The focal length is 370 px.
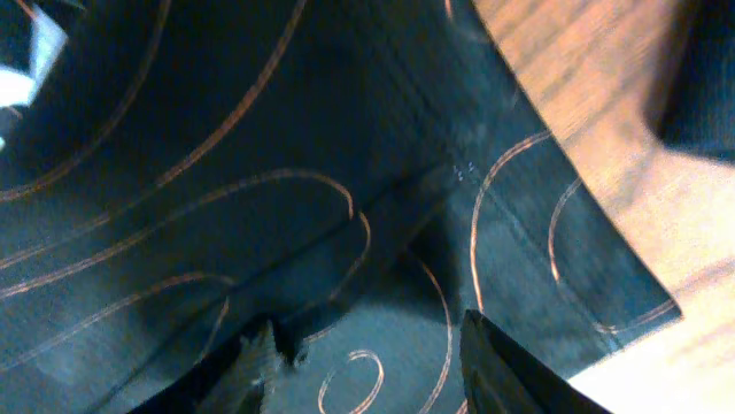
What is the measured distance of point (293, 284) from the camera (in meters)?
0.099

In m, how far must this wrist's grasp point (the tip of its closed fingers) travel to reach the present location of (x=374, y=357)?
0.016

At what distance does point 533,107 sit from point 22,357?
14.3 centimetres

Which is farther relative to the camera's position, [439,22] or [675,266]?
[675,266]

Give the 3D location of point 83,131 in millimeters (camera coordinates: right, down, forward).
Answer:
(-62, -16, 82)

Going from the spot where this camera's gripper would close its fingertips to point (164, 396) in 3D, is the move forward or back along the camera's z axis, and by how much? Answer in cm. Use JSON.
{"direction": "back", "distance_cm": 3.6}

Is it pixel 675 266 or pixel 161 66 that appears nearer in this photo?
pixel 161 66

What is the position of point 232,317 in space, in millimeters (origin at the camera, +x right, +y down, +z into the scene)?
(-35, 30, 100)

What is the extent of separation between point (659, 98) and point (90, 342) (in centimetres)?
15.8

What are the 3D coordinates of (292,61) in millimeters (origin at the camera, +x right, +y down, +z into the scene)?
(-16, -31, 80)

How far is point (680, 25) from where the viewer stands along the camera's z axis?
85 mm

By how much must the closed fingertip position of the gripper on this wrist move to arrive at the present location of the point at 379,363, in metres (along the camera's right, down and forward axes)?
(0.005, 0.011, 0.014)

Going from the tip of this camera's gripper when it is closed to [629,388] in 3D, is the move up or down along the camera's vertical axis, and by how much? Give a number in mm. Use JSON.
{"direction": "down", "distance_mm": 25}

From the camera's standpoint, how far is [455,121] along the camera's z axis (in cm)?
8.6

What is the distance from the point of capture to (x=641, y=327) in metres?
0.113

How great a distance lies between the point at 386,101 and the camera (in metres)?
0.083

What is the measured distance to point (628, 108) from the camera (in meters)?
0.090

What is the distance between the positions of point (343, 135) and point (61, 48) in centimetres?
6.0

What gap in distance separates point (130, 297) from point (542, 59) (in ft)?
0.381

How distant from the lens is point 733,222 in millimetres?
104

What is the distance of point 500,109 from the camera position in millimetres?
86

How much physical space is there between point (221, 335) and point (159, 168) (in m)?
0.047

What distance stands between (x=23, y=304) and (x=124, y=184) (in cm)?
4.2

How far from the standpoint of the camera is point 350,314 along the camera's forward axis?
10.2 centimetres
